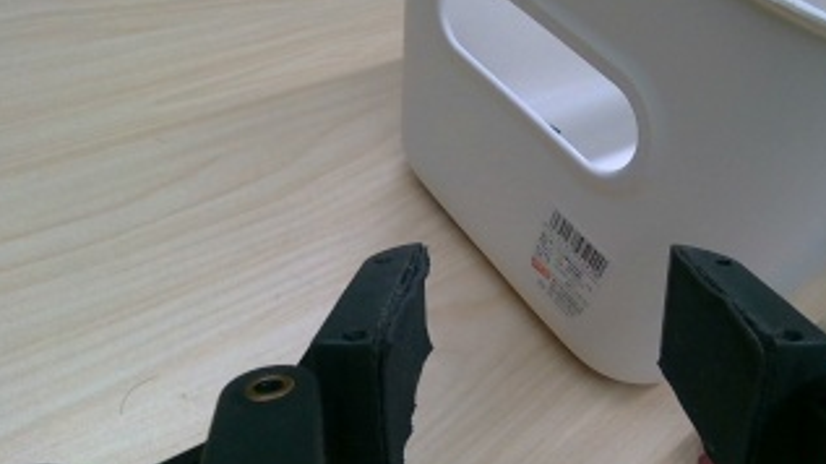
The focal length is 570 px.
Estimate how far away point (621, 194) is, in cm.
15.0
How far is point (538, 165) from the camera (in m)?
0.172
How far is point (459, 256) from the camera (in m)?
0.240
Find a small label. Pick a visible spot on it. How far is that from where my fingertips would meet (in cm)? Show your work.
Where the fingertips would meet: pixel (551, 295), depth ≈ 11.2 cm
Small label: pixel (566, 261), depth ≈ 18.2 cm
Forward = object depth - fingertip depth = 18.2 - 11.2 = 7.0 cm
Right of the fingertips ≈ 1.2 cm
Down from the fingertips ≈ -0.7 cm
Distance = sqrt(forward^2 + right^2 + down^2) = sqrt(7.0^2 + 1.2^2 + (-0.7)^2) = 7.1 cm
